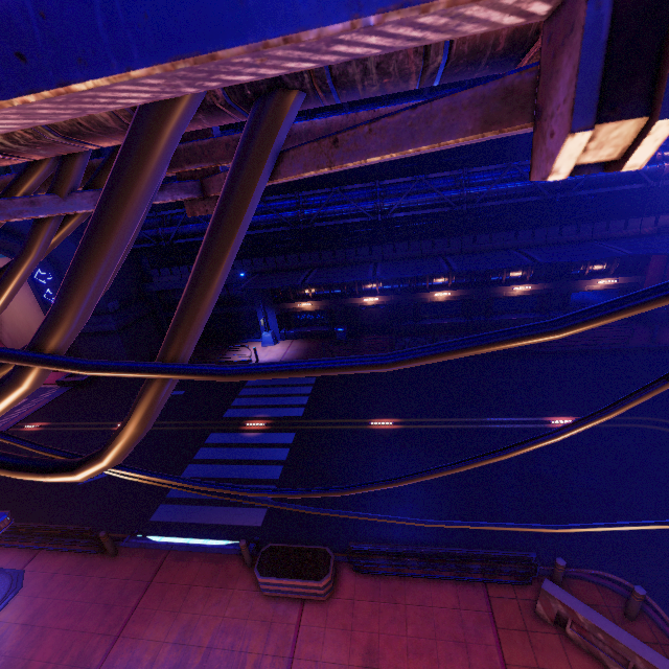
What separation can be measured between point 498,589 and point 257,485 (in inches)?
352

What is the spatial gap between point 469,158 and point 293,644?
4227 cm

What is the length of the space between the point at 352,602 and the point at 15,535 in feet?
43.2

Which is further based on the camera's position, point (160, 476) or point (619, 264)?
point (619, 264)

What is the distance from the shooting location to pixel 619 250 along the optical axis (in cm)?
1775

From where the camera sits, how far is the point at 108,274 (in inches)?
75.4

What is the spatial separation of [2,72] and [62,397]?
29.0 meters

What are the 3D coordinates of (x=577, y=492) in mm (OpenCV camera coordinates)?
(8452, 5507, 11633)

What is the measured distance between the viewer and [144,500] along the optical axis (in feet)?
45.2

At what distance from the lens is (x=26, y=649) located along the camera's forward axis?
30.2ft

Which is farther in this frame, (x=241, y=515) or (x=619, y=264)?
(x=619, y=264)

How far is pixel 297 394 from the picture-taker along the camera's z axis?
773 inches

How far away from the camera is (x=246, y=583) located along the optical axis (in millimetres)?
10070

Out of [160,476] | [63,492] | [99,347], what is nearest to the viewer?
[160,476]

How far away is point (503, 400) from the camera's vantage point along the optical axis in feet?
54.9

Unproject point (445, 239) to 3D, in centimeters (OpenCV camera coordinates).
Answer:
(734, -624, 2205)

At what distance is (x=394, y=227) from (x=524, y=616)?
2089 cm

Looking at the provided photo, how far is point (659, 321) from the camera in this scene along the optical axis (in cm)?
2123

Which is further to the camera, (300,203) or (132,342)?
(132,342)

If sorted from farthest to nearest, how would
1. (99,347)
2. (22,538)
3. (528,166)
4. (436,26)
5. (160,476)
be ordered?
(99,347), (528,166), (22,538), (160,476), (436,26)

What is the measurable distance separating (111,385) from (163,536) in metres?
15.8

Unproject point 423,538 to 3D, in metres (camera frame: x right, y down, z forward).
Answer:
(2.90, 6.62, 10.84)

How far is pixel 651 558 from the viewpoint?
31.1 feet
